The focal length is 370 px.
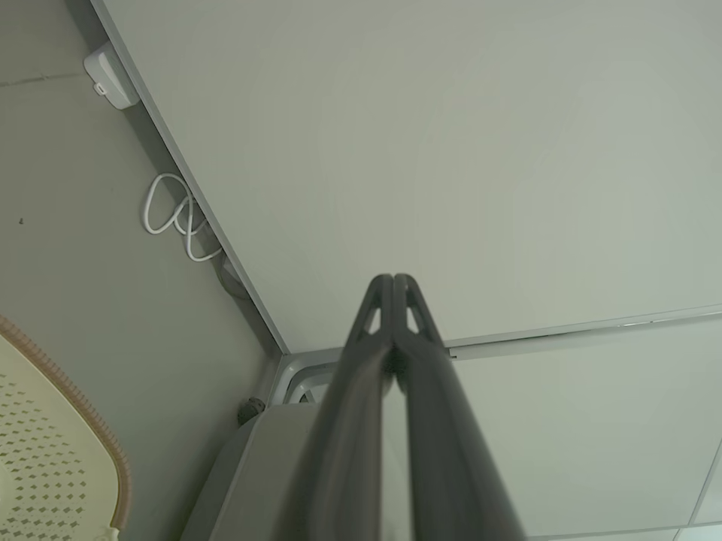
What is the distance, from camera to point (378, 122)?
0.617 m

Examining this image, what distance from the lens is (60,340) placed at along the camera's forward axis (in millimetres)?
531

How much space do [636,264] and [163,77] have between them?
0.949 meters

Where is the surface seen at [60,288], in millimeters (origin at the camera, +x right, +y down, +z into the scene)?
(-413, 25, 541)

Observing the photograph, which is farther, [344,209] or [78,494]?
[344,209]

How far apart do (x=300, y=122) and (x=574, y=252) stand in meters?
0.580

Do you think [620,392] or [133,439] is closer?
[133,439]

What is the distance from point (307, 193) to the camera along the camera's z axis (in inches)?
27.99

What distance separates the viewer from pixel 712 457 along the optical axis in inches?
37.25

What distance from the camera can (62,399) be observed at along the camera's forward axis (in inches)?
14.66

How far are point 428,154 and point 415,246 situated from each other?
189mm

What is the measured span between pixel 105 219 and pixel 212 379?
0.366 metres

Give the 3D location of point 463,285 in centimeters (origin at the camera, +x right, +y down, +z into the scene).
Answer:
(22.3, 3.3, 77.4)

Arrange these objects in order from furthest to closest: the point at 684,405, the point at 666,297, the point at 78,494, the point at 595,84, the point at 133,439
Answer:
the point at 684,405, the point at 666,297, the point at 133,439, the point at 595,84, the point at 78,494

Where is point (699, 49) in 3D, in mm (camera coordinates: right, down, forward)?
(520, -341, 477)

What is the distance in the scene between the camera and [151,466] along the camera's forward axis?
2.051 feet

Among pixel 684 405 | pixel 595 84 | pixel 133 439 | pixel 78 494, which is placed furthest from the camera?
pixel 684 405

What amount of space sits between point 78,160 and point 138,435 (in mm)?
439

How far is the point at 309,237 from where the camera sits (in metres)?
0.764

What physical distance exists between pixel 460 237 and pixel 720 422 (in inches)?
36.47

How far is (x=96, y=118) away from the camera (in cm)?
63.7

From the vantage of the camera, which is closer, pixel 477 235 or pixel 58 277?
pixel 58 277

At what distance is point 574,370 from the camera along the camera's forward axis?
0.852 metres
